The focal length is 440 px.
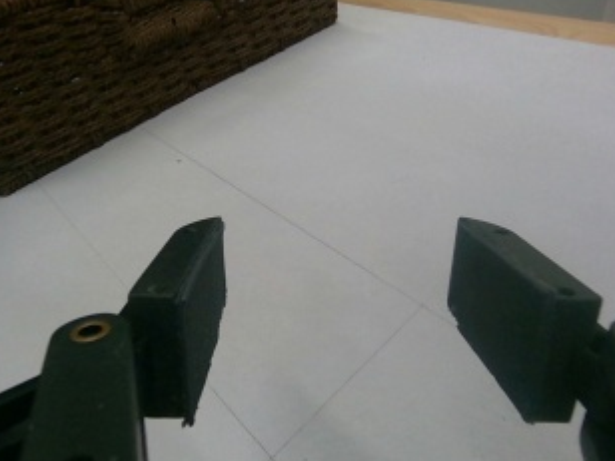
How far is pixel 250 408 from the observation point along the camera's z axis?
177 mm

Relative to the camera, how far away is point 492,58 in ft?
1.183

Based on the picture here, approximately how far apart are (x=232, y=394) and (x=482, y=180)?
18.1cm

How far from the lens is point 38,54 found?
0.955 ft

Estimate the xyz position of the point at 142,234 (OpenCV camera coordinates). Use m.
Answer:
(-0.101, 0.002, 0.265)

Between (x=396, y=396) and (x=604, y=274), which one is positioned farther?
(x=604, y=274)

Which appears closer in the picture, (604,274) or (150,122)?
(604,274)

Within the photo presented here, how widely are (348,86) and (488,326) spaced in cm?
30.7

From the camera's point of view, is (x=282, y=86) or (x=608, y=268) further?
(x=282, y=86)

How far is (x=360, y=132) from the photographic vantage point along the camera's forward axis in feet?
1.018

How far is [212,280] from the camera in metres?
0.088

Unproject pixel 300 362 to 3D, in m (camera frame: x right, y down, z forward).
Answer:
(-0.003, 0.057, 0.189)

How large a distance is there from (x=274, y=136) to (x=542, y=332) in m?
0.272

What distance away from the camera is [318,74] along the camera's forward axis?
385mm

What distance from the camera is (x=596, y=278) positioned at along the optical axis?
0.198 meters

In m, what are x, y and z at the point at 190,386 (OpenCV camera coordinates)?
(-0.020, 0.026, 0.073)

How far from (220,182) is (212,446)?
17.1 cm

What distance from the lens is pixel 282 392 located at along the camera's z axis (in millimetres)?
180

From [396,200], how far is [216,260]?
0.178m

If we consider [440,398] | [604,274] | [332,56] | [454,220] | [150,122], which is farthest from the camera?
[332,56]

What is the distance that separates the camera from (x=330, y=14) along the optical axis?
0.456 metres

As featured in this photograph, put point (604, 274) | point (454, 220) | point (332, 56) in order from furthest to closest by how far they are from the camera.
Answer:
point (332, 56)
point (454, 220)
point (604, 274)

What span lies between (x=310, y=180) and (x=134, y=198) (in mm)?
120
